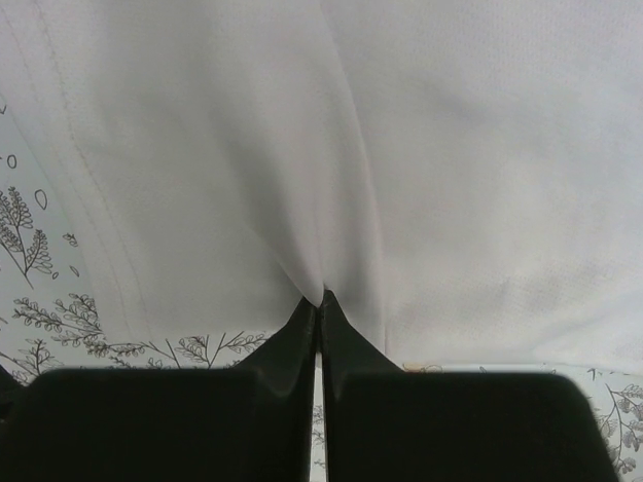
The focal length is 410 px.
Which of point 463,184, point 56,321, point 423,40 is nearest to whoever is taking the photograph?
point 423,40

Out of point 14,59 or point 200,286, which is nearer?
point 14,59

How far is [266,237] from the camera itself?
0.439 feet

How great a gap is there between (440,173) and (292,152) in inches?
1.78

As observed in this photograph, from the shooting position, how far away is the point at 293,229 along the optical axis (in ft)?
0.430

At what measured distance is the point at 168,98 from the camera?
110 millimetres

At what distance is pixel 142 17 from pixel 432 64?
0.241 ft

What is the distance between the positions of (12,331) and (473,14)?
19.6 centimetres

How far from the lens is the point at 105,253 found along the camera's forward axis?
0.454ft

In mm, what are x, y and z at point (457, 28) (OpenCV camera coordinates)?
(34, -53, 101)

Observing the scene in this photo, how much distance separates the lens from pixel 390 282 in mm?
146

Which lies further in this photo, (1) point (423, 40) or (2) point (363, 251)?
(2) point (363, 251)

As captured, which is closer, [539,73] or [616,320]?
[539,73]

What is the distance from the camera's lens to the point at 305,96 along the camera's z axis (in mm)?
110

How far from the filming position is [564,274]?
143mm

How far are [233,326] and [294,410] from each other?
0.120m

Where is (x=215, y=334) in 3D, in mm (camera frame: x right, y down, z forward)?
(-43, 38, 163)

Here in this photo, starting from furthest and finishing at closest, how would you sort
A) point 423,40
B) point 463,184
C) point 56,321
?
point 56,321 → point 463,184 → point 423,40

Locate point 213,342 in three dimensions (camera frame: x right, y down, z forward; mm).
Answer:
(-44, 42, 166)

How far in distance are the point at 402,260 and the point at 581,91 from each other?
0.234ft

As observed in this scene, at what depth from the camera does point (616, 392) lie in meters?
0.191

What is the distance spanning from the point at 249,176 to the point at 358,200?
0.113 feet

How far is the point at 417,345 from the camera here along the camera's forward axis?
16.4 centimetres
